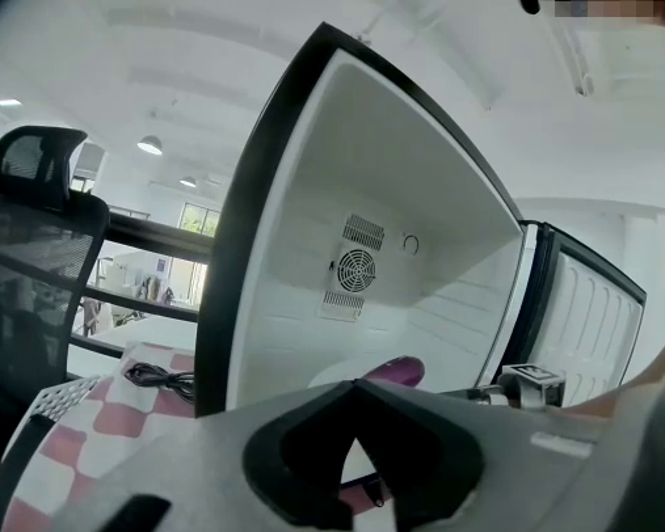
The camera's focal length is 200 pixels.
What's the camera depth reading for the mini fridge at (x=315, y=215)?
329 millimetres

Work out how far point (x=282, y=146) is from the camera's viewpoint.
109 millimetres

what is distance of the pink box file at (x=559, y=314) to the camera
I don't see the pink box file anywhere in the frame.

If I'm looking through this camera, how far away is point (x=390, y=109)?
152 millimetres

